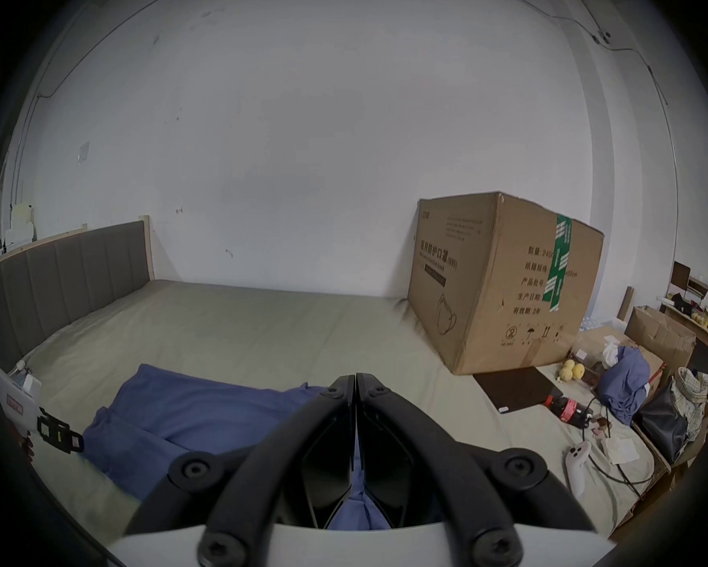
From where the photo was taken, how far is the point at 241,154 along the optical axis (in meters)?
0.90

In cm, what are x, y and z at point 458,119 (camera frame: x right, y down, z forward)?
(52.4, -82.4, 85.9)

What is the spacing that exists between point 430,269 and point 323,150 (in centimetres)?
71.1

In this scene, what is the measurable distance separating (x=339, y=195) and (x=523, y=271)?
2.650ft

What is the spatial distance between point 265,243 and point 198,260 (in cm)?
42.5

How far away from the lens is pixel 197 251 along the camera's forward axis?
1.03 meters

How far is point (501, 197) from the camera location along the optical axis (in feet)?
1.39

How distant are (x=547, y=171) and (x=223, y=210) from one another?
1862mm

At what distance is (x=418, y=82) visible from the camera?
797 mm

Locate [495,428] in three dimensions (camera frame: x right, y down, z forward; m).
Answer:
(0.312, 0.326, 0.373)

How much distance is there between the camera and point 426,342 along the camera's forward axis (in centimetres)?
73.5

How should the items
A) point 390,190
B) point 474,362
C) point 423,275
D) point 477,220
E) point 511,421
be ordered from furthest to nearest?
point 390,190 → point 423,275 → point 474,362 → point 477,220 → point 511,421

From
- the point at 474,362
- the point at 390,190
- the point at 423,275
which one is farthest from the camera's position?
the point at 390,190

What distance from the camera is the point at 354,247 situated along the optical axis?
1062 mm

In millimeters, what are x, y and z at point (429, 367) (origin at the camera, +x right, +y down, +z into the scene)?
(216, 243, 602)

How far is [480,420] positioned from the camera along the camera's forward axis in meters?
0.40

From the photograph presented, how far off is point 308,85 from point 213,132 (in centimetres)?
53.5

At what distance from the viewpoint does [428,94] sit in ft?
2.69

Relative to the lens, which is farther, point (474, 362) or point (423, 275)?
point (423, 275)

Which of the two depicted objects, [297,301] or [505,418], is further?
[297,301]

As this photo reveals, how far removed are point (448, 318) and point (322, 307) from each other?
0.50m

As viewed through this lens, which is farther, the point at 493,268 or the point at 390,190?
the point at 390,190

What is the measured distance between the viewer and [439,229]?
0.78 m
